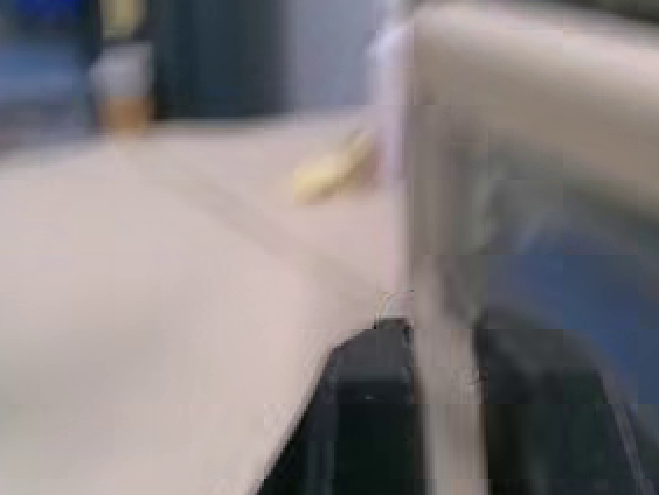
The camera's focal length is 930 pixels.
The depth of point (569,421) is 2.7 inches.
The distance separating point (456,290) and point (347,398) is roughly 11.1 inches.
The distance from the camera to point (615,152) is 7.0 inches.
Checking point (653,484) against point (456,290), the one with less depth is point (653,484).
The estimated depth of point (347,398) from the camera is 2.9 inches.
